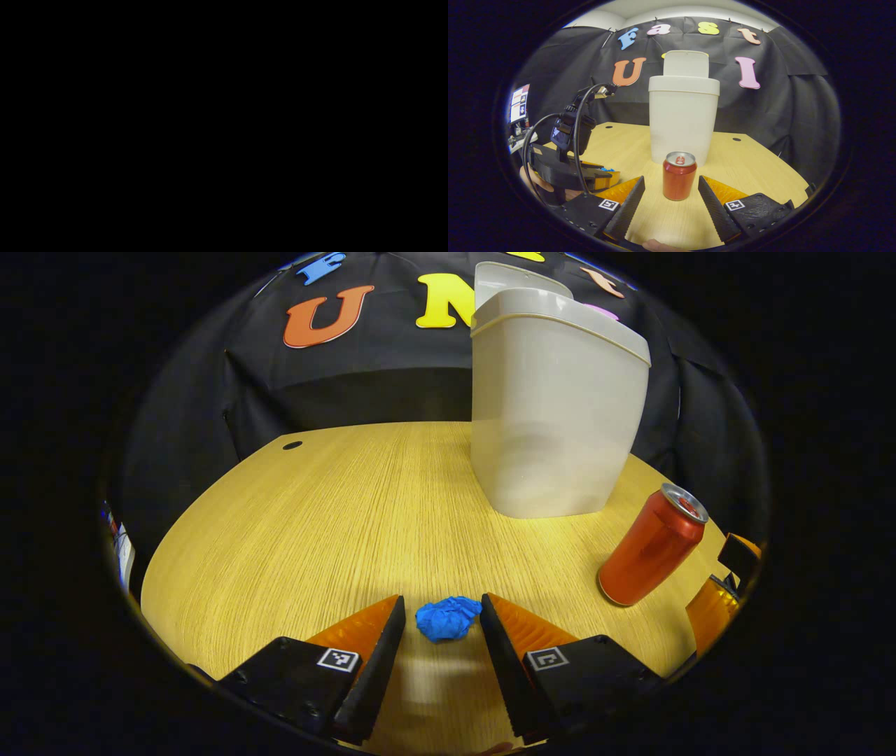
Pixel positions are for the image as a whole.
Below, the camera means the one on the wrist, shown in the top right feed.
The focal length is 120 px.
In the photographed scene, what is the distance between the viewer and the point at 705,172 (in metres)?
0.318

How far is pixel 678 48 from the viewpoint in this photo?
0.657 meters

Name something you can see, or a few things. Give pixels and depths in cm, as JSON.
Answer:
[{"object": "pop can", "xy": [679, 174], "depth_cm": 17.4}, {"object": "bin", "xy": [683, 119], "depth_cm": 29.5}]

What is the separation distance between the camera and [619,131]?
2.150 feet

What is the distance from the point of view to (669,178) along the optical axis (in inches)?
7.23

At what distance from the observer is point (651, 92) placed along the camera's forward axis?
28.4cm

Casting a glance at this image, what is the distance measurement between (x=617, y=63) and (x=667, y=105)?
3.011 ft

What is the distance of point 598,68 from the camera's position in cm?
75.6

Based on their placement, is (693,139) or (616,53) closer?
(693,139)

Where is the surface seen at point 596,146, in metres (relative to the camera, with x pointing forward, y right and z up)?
(0.420, -0.358, -0.090)

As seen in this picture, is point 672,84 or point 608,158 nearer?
point 672,84

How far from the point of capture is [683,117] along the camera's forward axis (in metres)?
0.294

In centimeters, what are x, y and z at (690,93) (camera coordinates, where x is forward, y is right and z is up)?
(26.6, 4.3, 10.3)

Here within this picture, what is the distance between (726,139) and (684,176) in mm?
537

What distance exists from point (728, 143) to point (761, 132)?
1.309 ft

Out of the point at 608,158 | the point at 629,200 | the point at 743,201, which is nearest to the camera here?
the point at 743,201

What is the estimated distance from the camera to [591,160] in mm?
313

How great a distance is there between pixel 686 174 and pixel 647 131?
0.561 m
